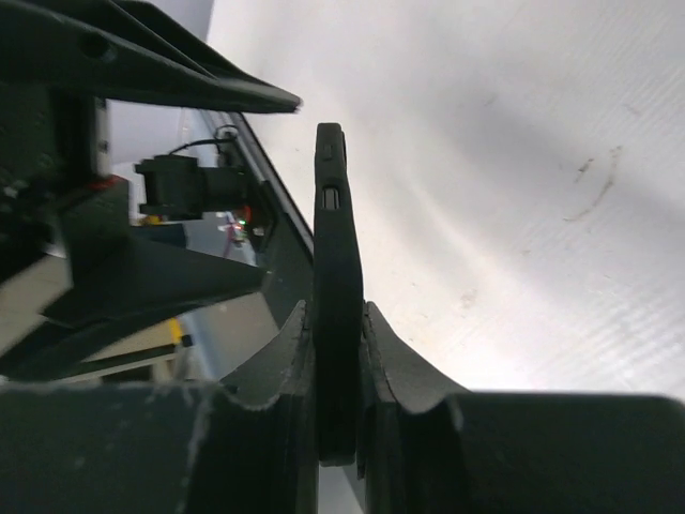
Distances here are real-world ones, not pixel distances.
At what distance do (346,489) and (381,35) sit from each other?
0.467 m

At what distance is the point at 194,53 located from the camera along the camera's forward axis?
17.5cm

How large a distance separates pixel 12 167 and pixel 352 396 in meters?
0.147

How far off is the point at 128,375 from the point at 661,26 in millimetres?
2881

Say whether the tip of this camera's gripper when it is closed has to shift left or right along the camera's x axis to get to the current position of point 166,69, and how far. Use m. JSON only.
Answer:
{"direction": "left", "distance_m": 0.061}

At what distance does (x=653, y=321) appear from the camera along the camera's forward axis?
21.3 centimetres

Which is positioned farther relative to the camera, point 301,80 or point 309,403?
point 301,80

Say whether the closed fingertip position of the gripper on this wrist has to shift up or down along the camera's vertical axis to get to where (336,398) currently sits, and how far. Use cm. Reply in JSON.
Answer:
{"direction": "down", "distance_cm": 1.8}

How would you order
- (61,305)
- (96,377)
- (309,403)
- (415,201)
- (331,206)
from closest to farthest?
(309,403), (331,206), (61,305), (415,201), (96,377)

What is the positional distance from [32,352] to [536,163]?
274mm

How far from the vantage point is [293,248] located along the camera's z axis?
1.663 feet

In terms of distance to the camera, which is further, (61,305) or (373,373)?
(61,305)

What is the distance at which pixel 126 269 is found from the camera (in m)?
0.212

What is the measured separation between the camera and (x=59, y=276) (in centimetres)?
18.8

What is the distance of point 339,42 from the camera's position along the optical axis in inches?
15.53

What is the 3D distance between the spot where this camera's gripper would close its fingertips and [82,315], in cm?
11.6

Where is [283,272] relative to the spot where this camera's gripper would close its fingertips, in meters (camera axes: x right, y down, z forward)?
(-0.077, -0.002, 0.384)

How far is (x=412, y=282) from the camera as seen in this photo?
34.9 centimetres

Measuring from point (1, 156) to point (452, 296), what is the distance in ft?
0.896

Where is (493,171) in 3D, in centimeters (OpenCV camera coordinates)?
(10.0, -5.9, 27.8)

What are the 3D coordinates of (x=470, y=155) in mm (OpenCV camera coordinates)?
(89, -73, 292)

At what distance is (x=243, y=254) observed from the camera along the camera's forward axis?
24.77 inches

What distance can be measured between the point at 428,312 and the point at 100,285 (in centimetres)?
23.4

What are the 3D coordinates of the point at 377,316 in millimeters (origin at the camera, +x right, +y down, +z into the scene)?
(10, 16, 122)

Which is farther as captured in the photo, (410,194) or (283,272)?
(283,272)

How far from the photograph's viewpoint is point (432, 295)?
33.3cm

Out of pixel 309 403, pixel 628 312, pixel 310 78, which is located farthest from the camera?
pixel 310 78
